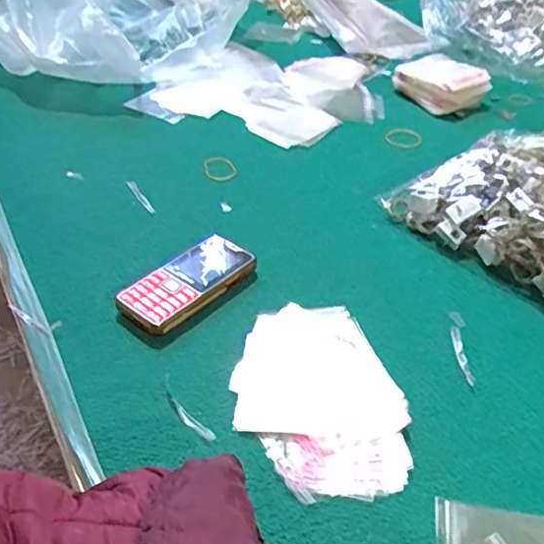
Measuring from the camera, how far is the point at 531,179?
552mm

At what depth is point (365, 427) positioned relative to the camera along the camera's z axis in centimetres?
38.9

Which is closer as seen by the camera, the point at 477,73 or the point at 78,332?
the point at 78,332

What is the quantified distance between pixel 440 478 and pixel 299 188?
14.24 inches

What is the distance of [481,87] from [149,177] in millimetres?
456

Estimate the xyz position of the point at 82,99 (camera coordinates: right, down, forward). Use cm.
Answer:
(-27.3, -24.1, 81.4)

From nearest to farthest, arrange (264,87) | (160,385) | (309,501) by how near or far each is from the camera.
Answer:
(309,501) → (160,385) → (264,87)

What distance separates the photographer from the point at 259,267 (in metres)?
0.528

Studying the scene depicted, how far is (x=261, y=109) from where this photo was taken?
2.595 feet

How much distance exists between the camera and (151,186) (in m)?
0.640

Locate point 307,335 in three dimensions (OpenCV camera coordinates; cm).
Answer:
(2.7, 5.2, 44.8)

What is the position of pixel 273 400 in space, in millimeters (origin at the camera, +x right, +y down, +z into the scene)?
(1, 94, 400)

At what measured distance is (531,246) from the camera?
0.509m

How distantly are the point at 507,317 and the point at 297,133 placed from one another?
36.5cm

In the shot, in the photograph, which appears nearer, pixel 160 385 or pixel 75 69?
pixel 160 385

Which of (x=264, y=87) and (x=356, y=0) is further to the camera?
(x=356, y=0)

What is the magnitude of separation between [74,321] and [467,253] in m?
0.375

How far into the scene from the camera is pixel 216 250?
52.0 cm

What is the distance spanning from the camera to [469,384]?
434 mm

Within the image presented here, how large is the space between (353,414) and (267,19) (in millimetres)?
869

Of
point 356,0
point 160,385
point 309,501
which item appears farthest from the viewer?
point 356,0

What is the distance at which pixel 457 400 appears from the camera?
42.1cm

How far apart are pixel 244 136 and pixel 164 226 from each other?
0.667ft
